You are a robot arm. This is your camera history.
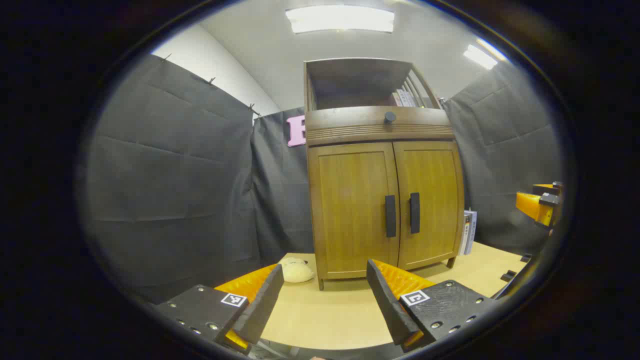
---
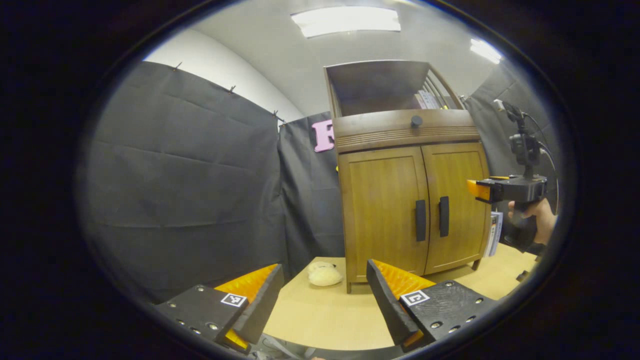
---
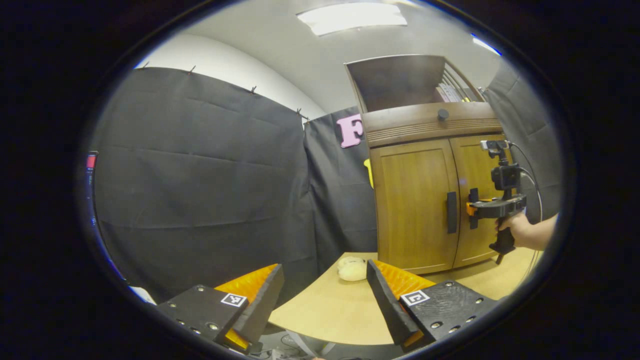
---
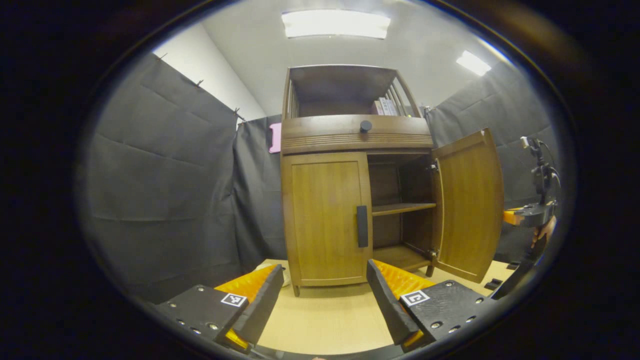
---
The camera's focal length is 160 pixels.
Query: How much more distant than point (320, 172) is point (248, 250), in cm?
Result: 65.8cm.
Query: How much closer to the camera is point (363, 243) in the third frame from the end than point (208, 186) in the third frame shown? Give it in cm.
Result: 31.3cm.
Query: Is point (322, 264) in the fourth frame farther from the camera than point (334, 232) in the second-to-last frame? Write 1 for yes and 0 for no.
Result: 0
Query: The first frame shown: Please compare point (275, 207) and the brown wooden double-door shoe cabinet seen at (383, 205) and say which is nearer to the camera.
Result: The brown wooden double-door shoe cabinet seen at (383, 205).
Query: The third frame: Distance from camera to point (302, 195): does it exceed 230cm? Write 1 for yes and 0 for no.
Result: 0
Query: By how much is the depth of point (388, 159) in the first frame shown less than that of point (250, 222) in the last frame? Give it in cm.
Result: 73.1cm.
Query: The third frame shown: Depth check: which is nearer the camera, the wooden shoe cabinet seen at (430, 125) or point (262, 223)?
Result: The wooden shoe cabinet seen at (430, 125).
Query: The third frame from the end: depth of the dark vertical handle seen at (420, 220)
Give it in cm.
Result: 36.2cm.
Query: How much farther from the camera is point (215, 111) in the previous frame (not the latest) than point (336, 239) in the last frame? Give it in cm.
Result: 36.1cm.
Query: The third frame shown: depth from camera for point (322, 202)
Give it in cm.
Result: 129.2cm.
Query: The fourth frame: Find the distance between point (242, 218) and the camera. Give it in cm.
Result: 114.9cm.
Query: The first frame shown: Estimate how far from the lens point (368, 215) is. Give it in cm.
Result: 41.3cm.
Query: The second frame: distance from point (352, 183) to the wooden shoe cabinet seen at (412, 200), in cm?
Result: 18.2cm.
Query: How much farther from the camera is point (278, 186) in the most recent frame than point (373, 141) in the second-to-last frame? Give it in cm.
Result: 77.2cm.
